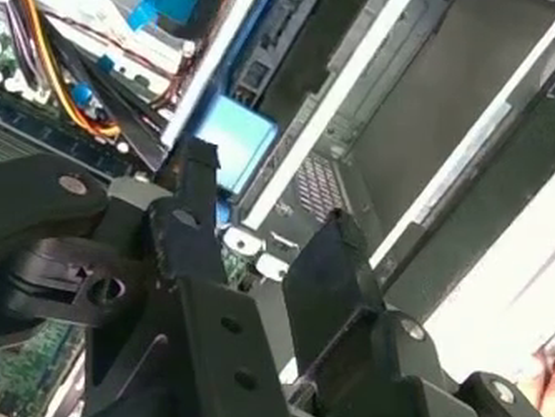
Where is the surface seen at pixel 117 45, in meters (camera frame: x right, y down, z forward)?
(-0.070, -0.071, 0.287)

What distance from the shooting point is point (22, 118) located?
329 millimetres

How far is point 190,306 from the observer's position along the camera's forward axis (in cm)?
9.1

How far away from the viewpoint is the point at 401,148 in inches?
12.08

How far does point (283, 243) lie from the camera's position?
0.239 m

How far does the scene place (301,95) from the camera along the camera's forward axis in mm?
211

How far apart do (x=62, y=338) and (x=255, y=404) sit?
35.9cm

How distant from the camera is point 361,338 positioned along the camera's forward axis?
131mm

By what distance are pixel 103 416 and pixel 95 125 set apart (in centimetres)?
26.3

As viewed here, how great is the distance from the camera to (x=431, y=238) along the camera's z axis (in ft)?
0.695

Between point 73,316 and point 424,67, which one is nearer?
point 73,316

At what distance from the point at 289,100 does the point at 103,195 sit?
106mm

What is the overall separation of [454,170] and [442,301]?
45mm

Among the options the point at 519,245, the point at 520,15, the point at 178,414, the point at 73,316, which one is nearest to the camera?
the point at 178,414

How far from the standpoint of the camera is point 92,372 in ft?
0.359

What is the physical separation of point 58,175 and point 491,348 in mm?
400

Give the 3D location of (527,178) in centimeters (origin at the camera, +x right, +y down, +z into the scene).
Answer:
(7.4, -0.9, 20.3)

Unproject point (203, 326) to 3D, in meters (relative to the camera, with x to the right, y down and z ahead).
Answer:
(-0.010, 0.016, 0.088)

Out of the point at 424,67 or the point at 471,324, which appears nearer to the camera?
the point at 424,67

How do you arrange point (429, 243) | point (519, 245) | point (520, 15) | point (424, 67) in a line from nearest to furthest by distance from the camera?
1. point (429, 243)
2. point (520, 15)
3. point (424, 67)
4. point (519, 245)

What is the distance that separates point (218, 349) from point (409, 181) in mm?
204

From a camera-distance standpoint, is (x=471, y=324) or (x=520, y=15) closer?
(x=520, y=15)

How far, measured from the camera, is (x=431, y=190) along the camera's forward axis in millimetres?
211
